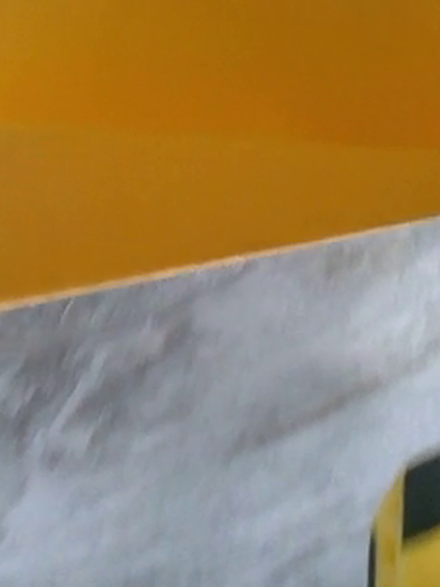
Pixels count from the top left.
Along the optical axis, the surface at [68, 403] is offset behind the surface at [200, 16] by 12.6 cm.
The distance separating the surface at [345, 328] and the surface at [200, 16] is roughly 12.8 cm.
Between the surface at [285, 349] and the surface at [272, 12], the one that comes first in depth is the surface at [272, 12].
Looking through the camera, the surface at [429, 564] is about 20.9 cm away.
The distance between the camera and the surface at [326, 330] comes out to 21.0 cm.
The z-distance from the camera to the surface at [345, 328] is 21.2 cm.
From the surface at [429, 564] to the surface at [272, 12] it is 16.1 cm.
